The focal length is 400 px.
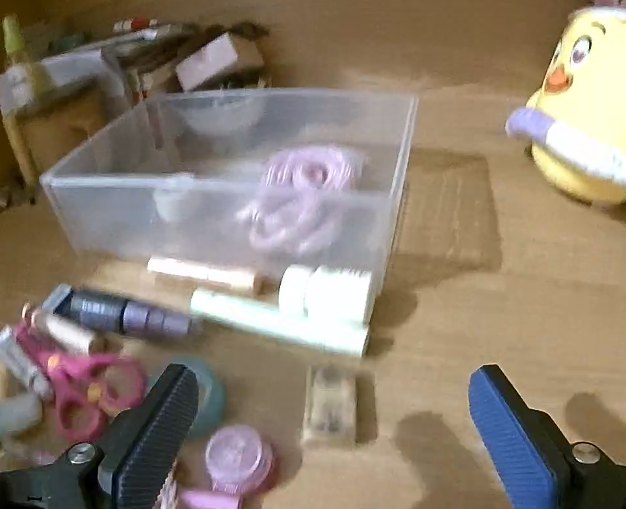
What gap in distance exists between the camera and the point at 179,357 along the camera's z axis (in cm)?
21.4

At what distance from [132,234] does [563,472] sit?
0.906ft

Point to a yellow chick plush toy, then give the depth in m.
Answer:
(606, 122), 0.221 m

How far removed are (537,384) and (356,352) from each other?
98 mm

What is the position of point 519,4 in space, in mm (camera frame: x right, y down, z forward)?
(202, -252, 304)

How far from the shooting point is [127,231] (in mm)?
263

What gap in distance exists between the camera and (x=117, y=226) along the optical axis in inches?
10.28

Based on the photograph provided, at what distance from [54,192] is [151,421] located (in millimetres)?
245

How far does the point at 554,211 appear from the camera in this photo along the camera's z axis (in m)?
0.288

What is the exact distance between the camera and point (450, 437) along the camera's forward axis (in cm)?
16.5

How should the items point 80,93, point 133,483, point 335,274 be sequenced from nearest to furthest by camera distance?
1. point 133,483
2. point 335,274
3. point 80,93

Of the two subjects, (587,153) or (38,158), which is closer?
(587,153)

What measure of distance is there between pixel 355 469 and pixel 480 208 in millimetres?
223

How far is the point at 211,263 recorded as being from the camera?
0.260 m

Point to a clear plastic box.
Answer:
(222, 220)

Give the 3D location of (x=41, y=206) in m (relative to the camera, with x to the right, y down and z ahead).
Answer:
(-0.306, -0.056, 0.376)

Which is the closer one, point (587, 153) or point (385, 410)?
point (385, 410)

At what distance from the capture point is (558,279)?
23.1 cm

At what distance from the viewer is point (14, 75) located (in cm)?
31.1
